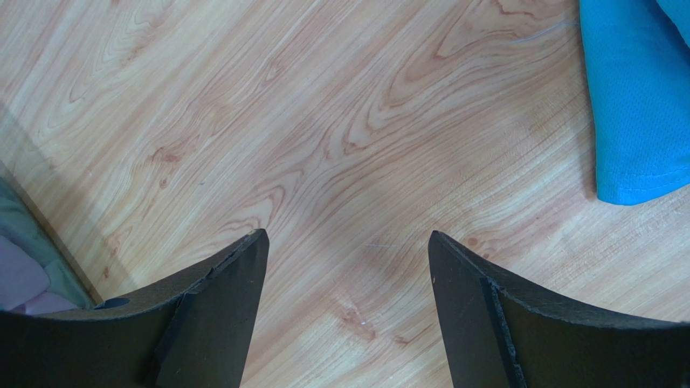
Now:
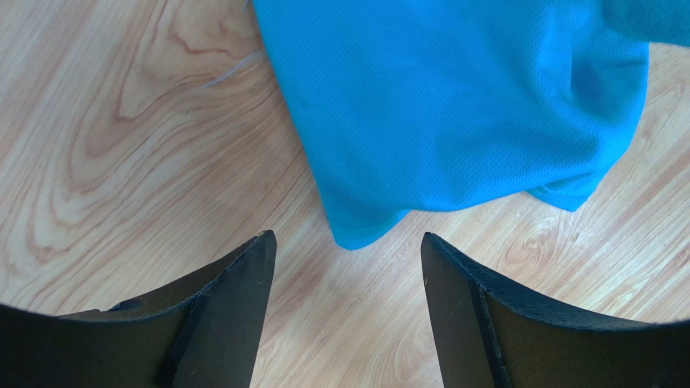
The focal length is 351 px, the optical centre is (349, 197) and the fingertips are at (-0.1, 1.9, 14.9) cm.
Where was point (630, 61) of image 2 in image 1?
out of view
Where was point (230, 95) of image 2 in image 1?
[524, 47]
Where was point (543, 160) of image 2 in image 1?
out of view
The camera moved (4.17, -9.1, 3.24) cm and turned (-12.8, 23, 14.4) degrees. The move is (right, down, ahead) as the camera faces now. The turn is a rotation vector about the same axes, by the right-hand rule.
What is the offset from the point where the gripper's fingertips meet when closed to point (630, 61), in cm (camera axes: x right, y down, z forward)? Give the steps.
In image 1: out of view, so can't triangulate
Depth by eye ≈ 15.8 cm
Right of the camera ≈ 12.8 cm
Down from the camera ≈ -6.2 cm
Offset = (right, down, depth) - fingertips = (12.8, -6.2, 15.8) - (-0.1, 1.9, 14.9) = (12.9, -8.1, 0.9) cm
Would the fingertips close on that exact spot? no
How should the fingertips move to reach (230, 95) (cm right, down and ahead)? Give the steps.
In image 1: (524, 47)
Lens distortion: small
With the camera's turn undone = (524, 47) rotated by (12.8, -23, -14.4) degrees = (331, -62)
Shift in y = -62 - 95 = -157 px
Pixels from centre = -62 - 197 = -259 px
Depth = (focal length × move down - pixels from centre × move ahead) / shift = (351 × (-9.1) - (-259) × 3.24) / (-157) = (-3194.1 - (-839.16)) / (-157) = -2354.94 / (-157) = 15.0 cm
Right of the camera = (x - centre x) × depth / focal length = (230 - 349) × 15.0 / 351 = -5.1 cm
Down from the camera = (y - centre y) × depth / focal length = (95 - 197) × 15.0 / 351 = -4.4 cm
Offset = (right, down, depth) - fingertips = (-5.1, -4.4, 15.0) - (-0.1, 1.9, 14.9) = (-5.0, -6.3, 0.1) cm
Would the fingertips close on that exact spot? no
